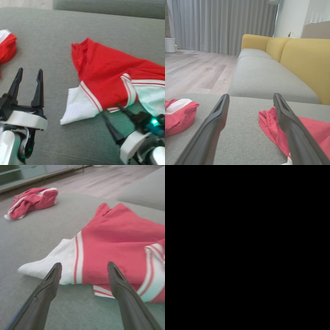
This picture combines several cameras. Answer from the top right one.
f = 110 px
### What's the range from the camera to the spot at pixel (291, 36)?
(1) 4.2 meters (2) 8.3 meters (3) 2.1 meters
3

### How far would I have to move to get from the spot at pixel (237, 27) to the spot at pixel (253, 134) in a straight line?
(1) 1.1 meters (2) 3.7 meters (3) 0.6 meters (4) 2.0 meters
2

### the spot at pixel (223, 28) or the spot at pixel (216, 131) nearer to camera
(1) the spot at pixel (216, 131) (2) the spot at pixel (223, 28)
1

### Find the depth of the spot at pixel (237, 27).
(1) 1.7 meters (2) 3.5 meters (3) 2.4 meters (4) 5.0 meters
2

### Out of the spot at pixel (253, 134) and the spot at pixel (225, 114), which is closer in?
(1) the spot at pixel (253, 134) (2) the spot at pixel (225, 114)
2

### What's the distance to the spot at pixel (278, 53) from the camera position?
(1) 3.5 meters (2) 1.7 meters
2

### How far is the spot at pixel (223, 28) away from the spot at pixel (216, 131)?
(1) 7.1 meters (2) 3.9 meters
2

